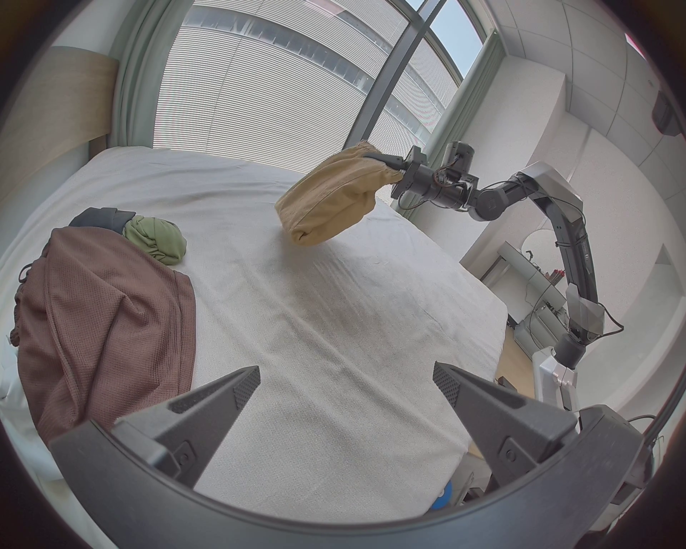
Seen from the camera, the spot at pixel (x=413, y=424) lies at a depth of 217 millimeters.
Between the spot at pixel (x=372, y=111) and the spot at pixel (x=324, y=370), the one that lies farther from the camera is the spot at pixel (x=372, y=111).
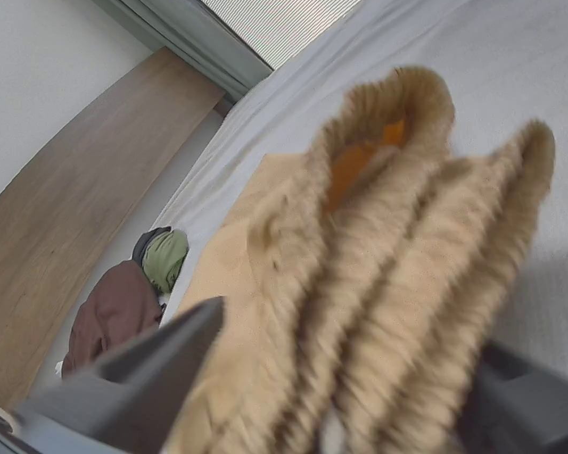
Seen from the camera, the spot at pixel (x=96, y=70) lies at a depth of 946 millimeters.
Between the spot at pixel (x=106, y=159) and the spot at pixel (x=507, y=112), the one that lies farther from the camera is the spot at pixel (x=106, y=159).
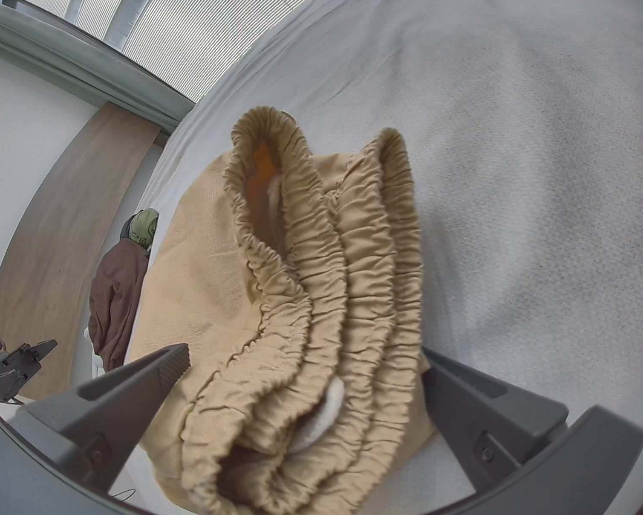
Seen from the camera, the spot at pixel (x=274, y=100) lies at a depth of 232 millimeters.
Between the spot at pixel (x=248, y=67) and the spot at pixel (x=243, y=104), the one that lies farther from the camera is the spot at pixel (x=248, y=67).
